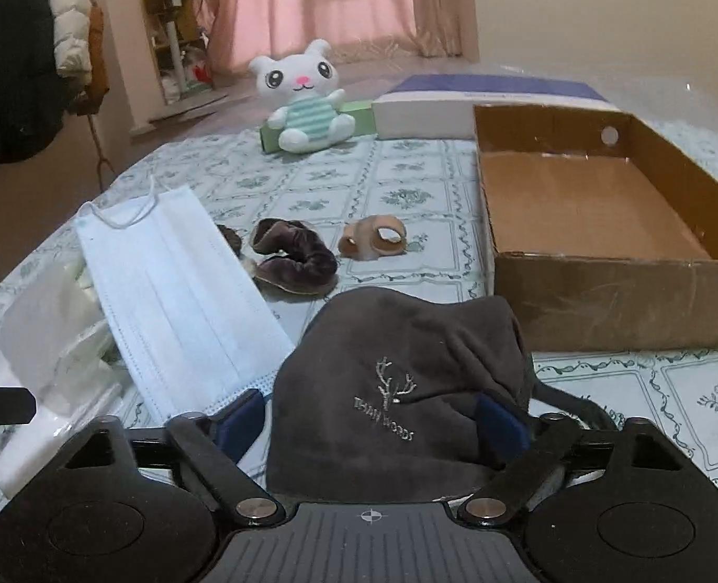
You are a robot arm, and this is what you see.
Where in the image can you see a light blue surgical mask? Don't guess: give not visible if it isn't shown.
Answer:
(172,296)
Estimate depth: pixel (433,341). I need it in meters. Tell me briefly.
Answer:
Somewhere near 0.17 m.
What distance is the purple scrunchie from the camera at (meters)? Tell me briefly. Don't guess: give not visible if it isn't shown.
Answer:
About 0.27 m.
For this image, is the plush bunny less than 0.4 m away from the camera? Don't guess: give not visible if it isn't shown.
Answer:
No.
